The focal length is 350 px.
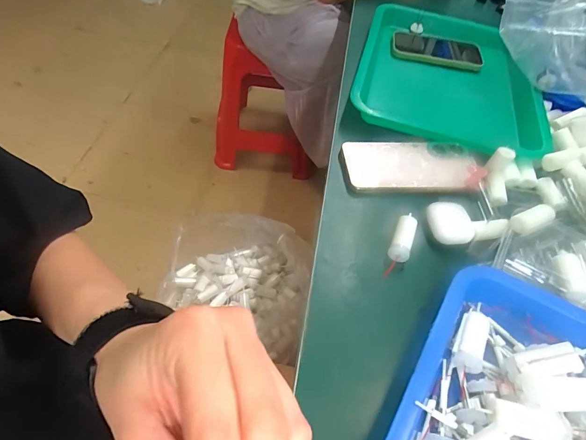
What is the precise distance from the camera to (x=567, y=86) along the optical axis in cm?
51.3

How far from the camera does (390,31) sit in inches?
25.26

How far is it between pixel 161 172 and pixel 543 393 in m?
1.278

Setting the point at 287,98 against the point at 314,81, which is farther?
the point at 287,98

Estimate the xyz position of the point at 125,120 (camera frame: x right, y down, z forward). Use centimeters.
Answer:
(-68.2, -40.4, 141.4)

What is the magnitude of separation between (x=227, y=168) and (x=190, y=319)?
4.164ft

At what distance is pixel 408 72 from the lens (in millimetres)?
587

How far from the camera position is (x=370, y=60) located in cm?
55.6

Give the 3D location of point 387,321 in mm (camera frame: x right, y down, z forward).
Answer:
(88, 96, 334)

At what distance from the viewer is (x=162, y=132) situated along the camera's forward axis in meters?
1.421

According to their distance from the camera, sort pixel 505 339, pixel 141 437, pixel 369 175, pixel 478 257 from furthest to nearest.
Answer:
pixel 369 175, pixel 478 257, pixel 505 339, pixel 141 437

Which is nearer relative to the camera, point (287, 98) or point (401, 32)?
point (401, 32)

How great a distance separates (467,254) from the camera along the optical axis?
37.4 cm

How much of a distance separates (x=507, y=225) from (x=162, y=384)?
0.369 meters

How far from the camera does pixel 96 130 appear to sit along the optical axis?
140.6cm

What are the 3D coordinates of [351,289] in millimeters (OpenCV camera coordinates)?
(57, 67, 346)

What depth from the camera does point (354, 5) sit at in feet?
2.378

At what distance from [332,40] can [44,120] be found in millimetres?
1231

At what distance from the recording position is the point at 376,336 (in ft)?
1.077

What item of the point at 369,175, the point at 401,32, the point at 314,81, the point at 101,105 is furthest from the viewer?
the point at 101,105

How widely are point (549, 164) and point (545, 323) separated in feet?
0.706

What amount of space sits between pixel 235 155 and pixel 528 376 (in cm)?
119.6

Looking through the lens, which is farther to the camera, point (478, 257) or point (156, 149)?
point (156, 149)
